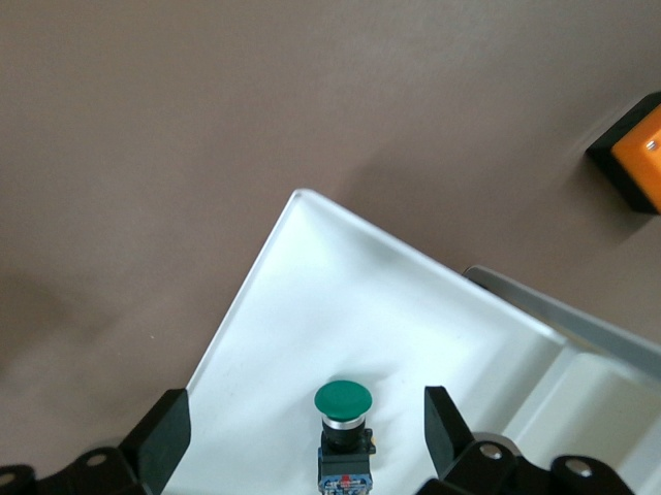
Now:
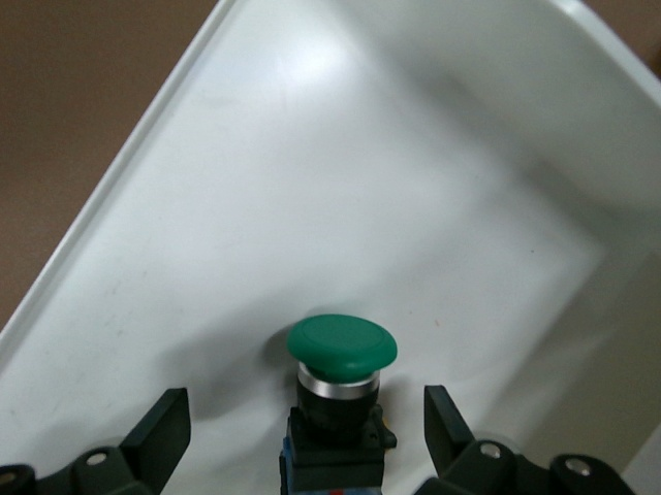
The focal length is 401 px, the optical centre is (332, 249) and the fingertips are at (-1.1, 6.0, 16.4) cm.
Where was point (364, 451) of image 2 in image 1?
[359, 455]
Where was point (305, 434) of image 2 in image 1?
[327, 446]
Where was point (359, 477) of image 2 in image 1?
[358, 469]
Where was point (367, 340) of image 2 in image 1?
[357, 397]
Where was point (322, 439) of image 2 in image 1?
[336, 449]
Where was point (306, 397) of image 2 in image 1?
[326, 428]
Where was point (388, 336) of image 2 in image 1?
[372, 392]
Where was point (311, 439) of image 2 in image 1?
[330, 449]
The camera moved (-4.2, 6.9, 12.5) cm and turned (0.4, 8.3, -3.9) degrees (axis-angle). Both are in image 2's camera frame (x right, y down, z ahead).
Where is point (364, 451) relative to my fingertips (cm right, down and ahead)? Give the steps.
In image 1: (359, 455)
Lens distortion: small
Corrected for the turn = (359, 455) rotated by (-0.4, -8.3, 3.9) degrees = (287, 459)
Parallax in x = 287 - 364 = -77 px
Pixels from centre = 287 - 332 = -45 px
Depth = (focal length × move right - pixels from centre × move ahead) / parallax = (401 × (-4.2) - (-45) × 12.5) / (-77) = (-1684.2 - (-562.5)) / (-77) = -1121.7 / (-77) = 14.6 cm
Right of the camera = (x - centre x) × depth / focal length = (364 - 332) × 14.6 / 401 = 1.2 cm
Down from the camera = (y - centre y) × depth / focal length = (451 - 249) × 14.6 / 401 = 7.4 cm
Offset = (right, down, depth) - fingertips = (1.2, 7.4, 14.6) - (-1.1, 6.0, 16.4) = (2.3, 1.4, -1.8) cm
Would the fingertips close on that exact spot? maybe
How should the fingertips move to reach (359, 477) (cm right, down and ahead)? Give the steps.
In image 1: (358, 469)
Lens distortion: small
Corrected for the turn = (358, 469) rotated by (-0.4, -8.3, 3.9) degrees = (285, 473)
Parallax in x = 285 - 359 = -74 px
Pixels from centre = 285 - 332 = -47 px
Depth = (focal length × move right - pixels from centre × move ahead) / parallax = (401 × (-4.2) - (-47) × 12.5) / (-74) = (-1684.2 - (-587.5)) / (-74) = -1096.7 / (-74) = 14.8 cm
Right of the camera = (x - centre x) × depth / focal length = (359 - 332) × 14.8 / 401 = 1.0 cm
Down from the camera = (y - centre y) × depth / focal length = (477 - 249) × 14.8 / 401 = 8.4 cm
Offset = (right, down, depth) - fingertips = (1.0, 8.4, 14.8) - (-1.1, 6.0, 16.4) = (2.1, 2.4, -1.6) cm
Would the fingertips close on that exact spot? no
